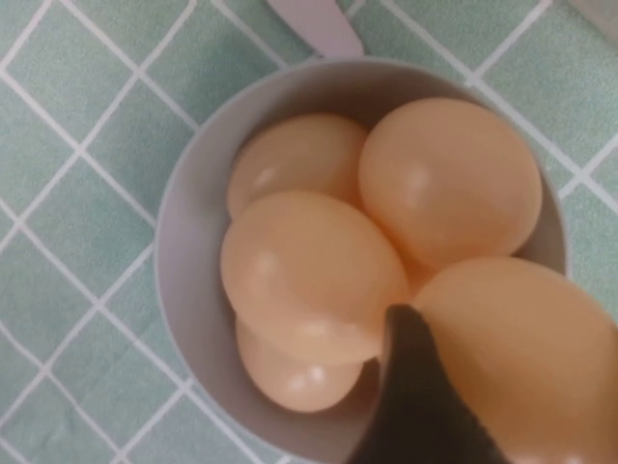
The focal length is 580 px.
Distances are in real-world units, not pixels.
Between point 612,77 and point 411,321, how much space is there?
0.13 metres

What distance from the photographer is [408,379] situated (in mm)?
84

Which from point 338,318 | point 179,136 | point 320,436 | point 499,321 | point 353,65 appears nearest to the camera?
point 499,321

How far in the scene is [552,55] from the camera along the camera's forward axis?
0.633 ft

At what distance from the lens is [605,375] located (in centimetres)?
10.3

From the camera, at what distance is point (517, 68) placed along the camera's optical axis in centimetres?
19.6

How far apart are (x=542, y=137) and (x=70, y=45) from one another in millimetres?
180

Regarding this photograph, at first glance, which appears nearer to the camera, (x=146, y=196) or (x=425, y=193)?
(x=425, y=193)

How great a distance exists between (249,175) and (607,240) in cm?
12.0

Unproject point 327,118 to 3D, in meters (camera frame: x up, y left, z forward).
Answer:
(0.037, -0.008, 0.179)

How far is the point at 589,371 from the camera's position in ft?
0.34

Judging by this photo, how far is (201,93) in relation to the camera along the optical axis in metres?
0.22

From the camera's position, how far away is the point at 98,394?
243mm

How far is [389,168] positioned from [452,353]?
0.196 ft

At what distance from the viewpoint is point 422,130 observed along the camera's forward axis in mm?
149

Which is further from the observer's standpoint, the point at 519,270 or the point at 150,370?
the point at 150,370

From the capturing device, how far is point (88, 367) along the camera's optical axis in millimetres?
243

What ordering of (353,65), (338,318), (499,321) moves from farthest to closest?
(353,65) → (338,318) → (499,321)

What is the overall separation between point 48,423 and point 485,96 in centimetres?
21.8

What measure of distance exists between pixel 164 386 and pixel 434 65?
159 mm

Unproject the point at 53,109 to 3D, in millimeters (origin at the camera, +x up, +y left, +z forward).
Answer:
(52, 100, 237)

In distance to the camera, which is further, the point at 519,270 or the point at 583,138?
the point at 583,138

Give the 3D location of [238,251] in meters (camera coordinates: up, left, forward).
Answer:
(-0.003, 0.016, 0.152)
